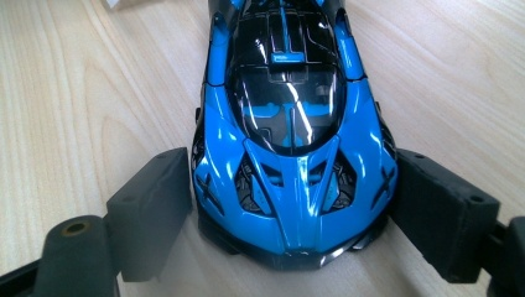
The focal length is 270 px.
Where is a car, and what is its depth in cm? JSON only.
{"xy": [294, 166], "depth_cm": 7.5}
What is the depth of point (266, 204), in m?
0.074
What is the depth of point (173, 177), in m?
0.078
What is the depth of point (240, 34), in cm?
9.0
